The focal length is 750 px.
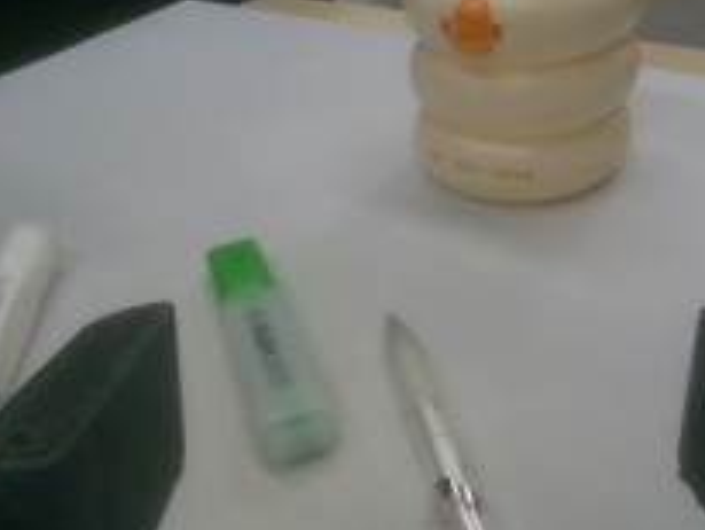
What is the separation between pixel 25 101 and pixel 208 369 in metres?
0.339

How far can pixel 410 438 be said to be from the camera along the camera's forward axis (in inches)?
9.30

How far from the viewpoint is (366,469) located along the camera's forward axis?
22.8 centimetres

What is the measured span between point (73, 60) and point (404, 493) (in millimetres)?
487

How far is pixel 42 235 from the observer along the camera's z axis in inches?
12.98

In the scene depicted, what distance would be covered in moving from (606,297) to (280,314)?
0.123m

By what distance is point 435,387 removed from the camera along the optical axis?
24.7 cm

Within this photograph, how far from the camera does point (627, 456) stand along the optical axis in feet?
0.724

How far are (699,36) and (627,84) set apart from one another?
7.203ft

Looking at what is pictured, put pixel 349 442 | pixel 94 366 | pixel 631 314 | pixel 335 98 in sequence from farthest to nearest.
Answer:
pixel 335 98
pixel 631 314
pixel 349 442
pixel 94 366

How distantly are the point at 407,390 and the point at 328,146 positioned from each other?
0.199 metres

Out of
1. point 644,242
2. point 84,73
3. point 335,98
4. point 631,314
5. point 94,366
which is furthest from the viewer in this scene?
point 84,73

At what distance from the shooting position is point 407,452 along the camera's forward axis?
0.231 metres

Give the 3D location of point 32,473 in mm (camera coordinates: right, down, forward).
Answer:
(-28, 18, 64)

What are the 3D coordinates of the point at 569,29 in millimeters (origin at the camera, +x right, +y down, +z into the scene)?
(84, -91, 293)

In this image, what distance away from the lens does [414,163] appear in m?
0.386

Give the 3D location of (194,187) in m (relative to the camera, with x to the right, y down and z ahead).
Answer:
(-0.082, -0.040, 0.393)

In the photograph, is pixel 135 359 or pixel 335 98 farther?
pixel 335 98

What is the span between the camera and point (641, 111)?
40.7 cm

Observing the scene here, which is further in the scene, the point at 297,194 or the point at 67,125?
the point at 67,125

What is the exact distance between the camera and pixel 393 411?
24.6 cm

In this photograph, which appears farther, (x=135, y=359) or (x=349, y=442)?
(x=349, y=442)

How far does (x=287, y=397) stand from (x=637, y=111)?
276 mm
